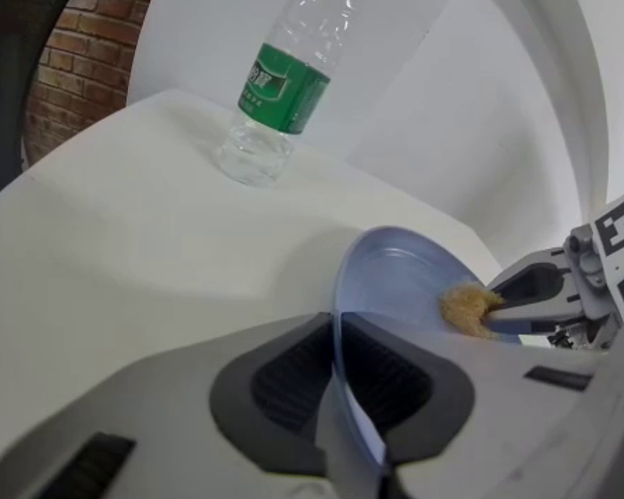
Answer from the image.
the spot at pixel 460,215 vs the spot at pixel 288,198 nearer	The spot at pixel 288,198.
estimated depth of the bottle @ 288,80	12 cm.
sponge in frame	Yes.
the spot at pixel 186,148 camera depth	19 cm.
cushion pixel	Not in the image.
